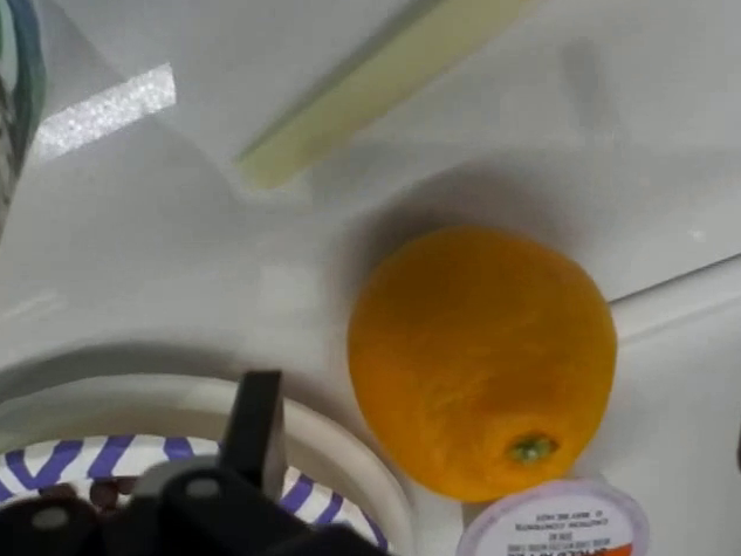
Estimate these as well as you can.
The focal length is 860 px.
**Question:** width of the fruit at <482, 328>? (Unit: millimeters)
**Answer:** 59 mm

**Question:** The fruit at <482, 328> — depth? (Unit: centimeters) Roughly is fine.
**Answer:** 18 cm

